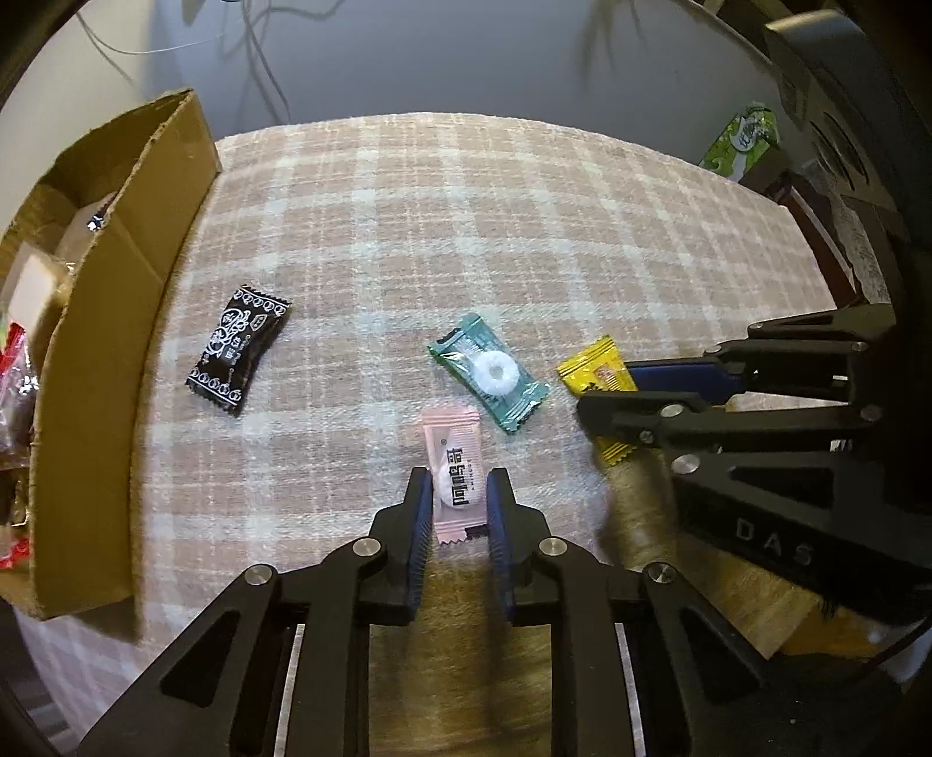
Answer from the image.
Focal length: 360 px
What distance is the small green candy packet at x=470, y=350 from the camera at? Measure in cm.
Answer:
13.8
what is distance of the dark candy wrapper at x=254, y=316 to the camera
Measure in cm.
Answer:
12.6
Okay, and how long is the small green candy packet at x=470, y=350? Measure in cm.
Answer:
4.5
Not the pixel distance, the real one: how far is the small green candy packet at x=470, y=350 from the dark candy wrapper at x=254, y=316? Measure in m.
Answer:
0.089
